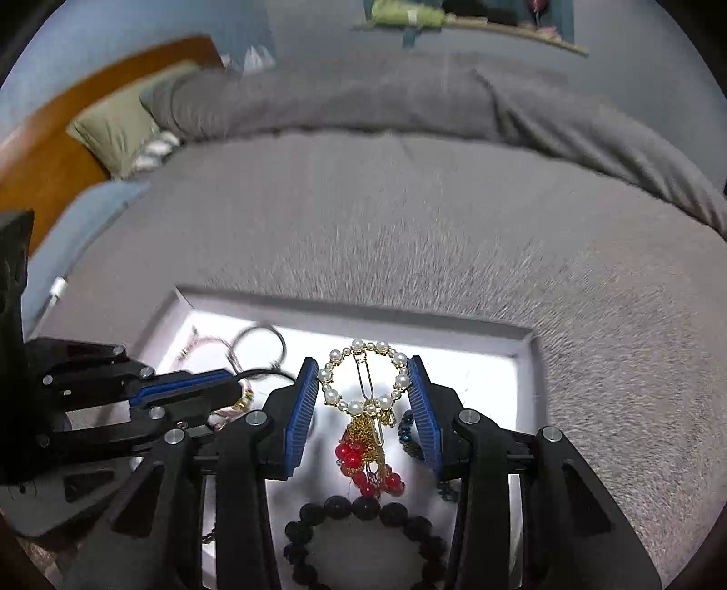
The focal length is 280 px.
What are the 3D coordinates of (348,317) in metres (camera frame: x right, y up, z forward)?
(-0.007, -0.013, 0.179)

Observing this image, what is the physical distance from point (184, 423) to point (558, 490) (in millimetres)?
138

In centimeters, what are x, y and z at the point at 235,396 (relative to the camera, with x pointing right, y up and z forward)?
(-6.3, -5.1, 12.7)

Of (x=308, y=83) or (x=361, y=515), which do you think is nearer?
(x=361, y=515)

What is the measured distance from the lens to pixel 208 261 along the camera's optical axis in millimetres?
284

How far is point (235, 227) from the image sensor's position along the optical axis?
319 millimetres

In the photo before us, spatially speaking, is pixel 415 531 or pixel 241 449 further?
pixel 415 531

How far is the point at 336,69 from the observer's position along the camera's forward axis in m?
0.582

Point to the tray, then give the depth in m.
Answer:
(522, 338), 0.145 m

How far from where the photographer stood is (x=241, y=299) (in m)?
0.202

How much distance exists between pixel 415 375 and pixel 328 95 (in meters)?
0.585

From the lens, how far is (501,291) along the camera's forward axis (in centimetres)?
20.2

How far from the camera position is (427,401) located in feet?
0.291

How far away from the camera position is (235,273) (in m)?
0.263

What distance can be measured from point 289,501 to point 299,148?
0.521 metres

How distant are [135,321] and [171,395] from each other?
22.3 centimetres

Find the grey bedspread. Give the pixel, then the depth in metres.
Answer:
(410, 228), 0.266 metres

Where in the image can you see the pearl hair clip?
[364, 376]

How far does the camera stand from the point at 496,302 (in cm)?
19.6

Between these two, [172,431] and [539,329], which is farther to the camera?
[539,329]
